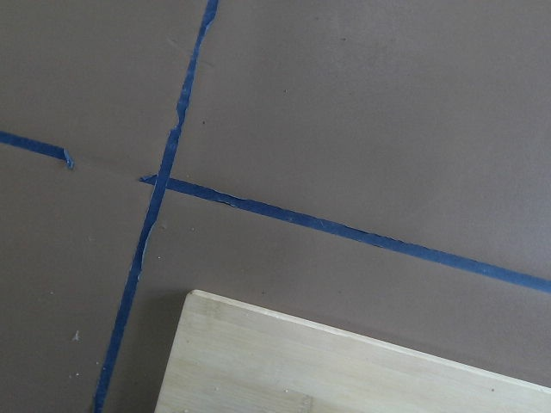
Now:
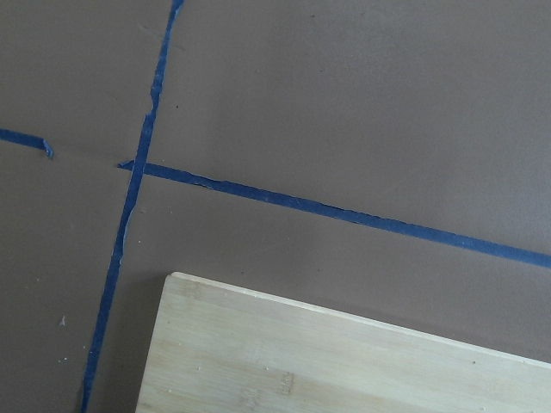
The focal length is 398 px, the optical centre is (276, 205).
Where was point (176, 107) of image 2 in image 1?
[203, 123]
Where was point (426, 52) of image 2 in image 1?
[454, 81]
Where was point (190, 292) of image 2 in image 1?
[211, 312]
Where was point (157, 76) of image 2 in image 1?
[184, 90]
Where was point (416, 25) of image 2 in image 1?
[444, 53]
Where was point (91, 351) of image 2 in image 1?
[105, 367]
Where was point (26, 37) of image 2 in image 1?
[50, 44]
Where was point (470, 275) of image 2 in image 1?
[490, 303]
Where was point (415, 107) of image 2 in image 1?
[441, 134]
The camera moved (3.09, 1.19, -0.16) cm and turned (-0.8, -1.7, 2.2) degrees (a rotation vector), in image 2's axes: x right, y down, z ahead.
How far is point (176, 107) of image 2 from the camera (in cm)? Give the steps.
Same point in image 1: (203, 123)
Lens distortion: small
Without the rotation = (203, 123) rotated by (0.8, 1.7, -2.2) degrees = (212, 120)
Disparity in x = 212 - 176 = 36 px
Pixels from centre = 212 - 276 = -64 px
Depth = (focal length × move right - pixels from centre × move ahead) / disparity = (398 × 3.09 - (-64) × (-0.16)) / 36 = (1229.82 - 10.24) / 36 = 1219.58 / 36 = 33.9 cm
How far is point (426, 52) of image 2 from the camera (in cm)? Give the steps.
Same point in image 1: (454, 81)
Lens distortion: small
Without the rotation = (454, 81) rotated by (0.8, 1.7, -2.2) degrees = (464, 66)
Disparity in x = 464 - 426 = 38 px
Pixels from centre = 464 - 276 = 188 px
Depth = (focal length × move right - pixels from centre × move ahead) / disparity = (398 × 3.09 - 188 × (-0.16)) / 38 = (1229.82 - (-30.08)) / 38 = 1259.9 / 38 = 33.2 cm
